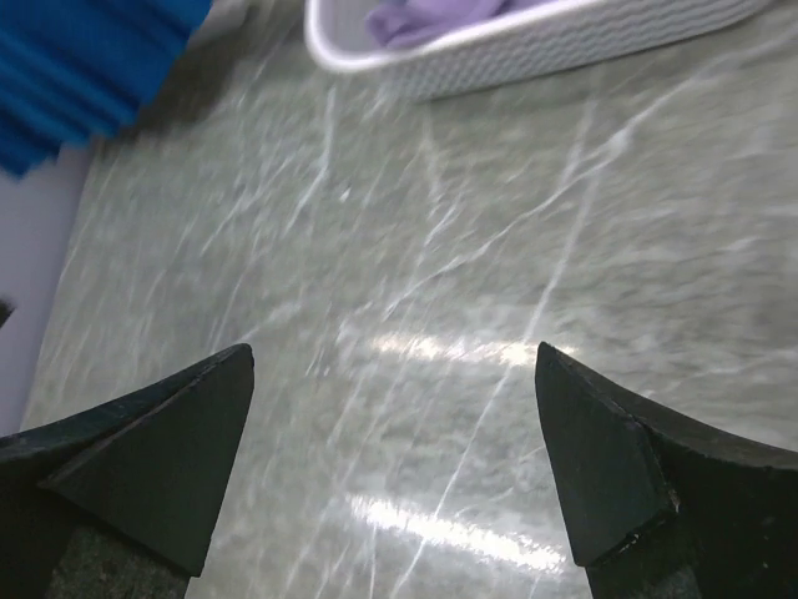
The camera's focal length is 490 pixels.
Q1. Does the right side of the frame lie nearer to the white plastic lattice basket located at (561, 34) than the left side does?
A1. yes

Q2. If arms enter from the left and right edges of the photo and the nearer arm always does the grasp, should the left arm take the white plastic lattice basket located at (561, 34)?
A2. no

